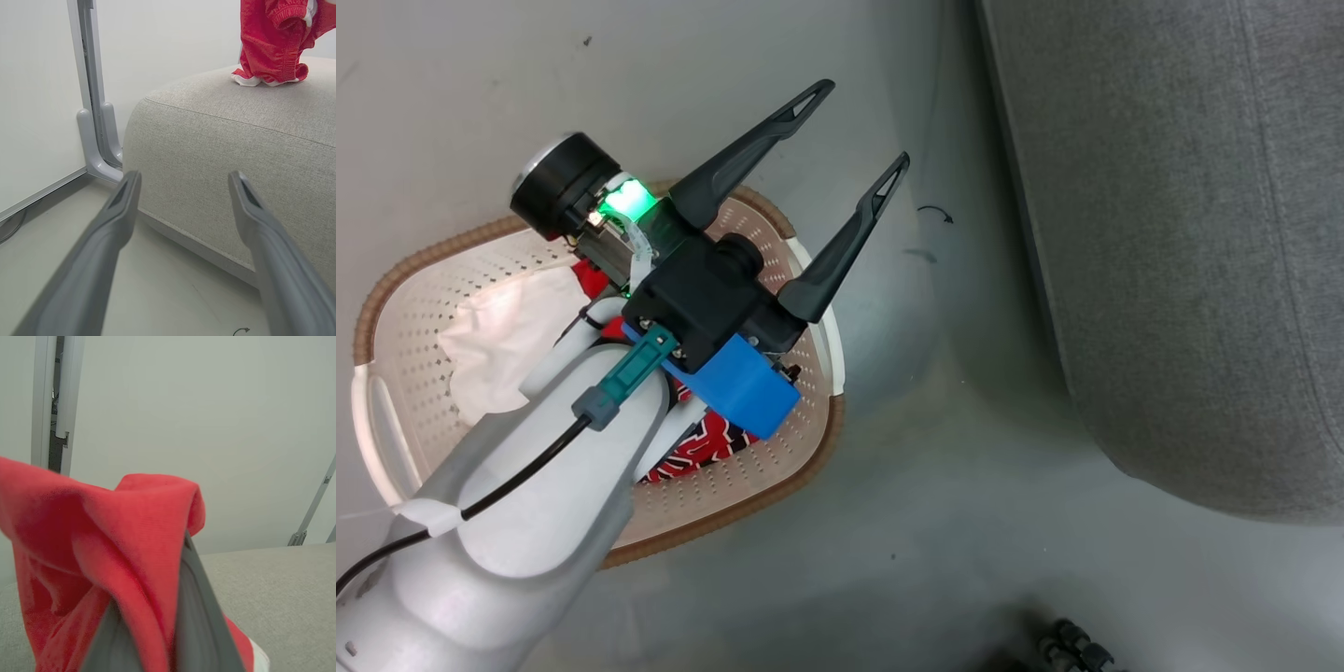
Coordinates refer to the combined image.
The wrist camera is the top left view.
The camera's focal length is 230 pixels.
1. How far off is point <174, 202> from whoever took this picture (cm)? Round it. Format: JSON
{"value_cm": 40}
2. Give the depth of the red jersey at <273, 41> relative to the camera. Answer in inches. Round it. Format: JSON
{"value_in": 12}
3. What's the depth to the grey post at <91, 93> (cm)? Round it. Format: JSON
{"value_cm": 64}
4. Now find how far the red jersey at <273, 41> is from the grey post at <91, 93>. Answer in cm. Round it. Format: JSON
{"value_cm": 49}
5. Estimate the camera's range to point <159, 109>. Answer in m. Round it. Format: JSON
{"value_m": 0.37}
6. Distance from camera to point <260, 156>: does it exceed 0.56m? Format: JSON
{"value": false}
